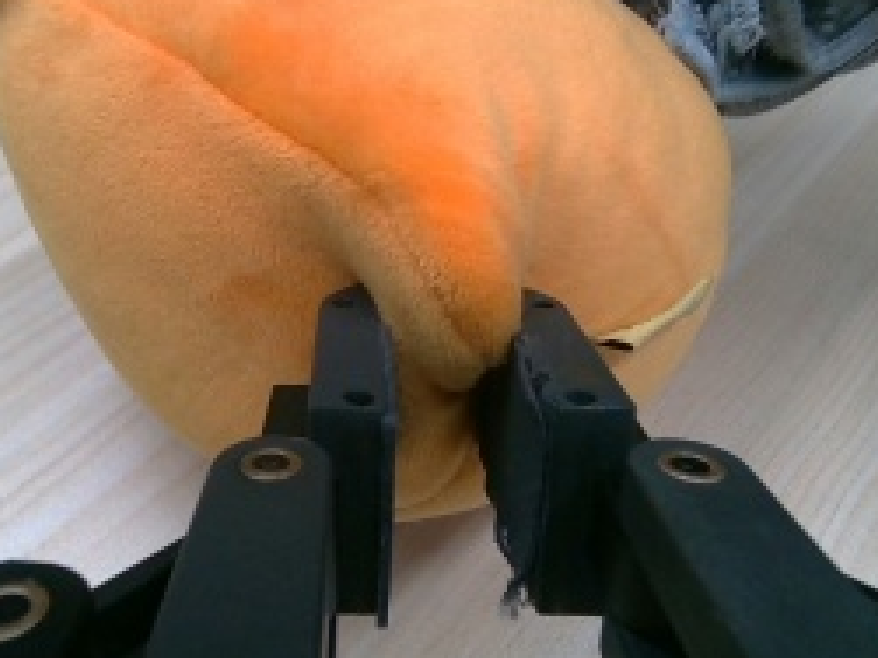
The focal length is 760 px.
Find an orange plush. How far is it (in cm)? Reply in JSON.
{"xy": [330, 155], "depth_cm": 10.3}
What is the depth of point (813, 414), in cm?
18.2
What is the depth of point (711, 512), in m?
0.064
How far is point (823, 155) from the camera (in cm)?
24.5
